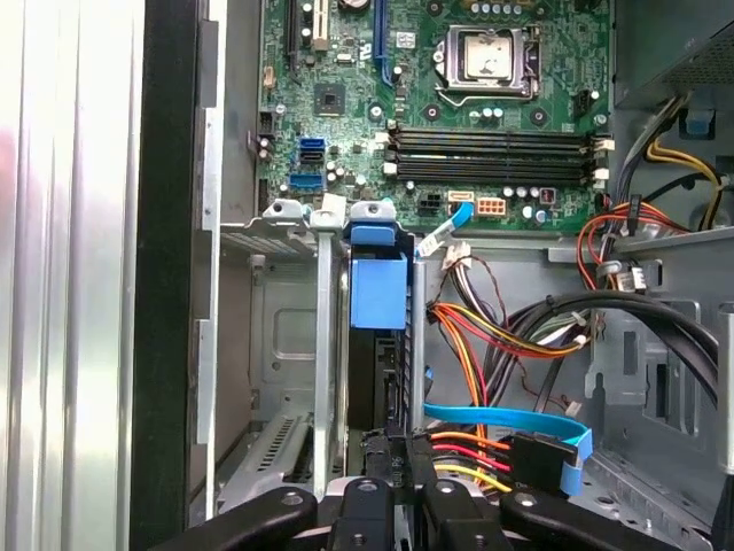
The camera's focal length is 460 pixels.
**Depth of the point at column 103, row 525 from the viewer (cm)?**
32.8 centimeters

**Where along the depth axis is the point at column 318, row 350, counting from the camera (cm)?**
17.7 centimeters

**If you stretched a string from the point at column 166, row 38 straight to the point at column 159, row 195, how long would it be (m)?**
0.056 meters

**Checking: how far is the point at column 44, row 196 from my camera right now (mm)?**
330 millimeters

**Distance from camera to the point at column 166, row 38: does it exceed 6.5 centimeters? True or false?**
true

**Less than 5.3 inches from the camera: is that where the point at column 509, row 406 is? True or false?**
false

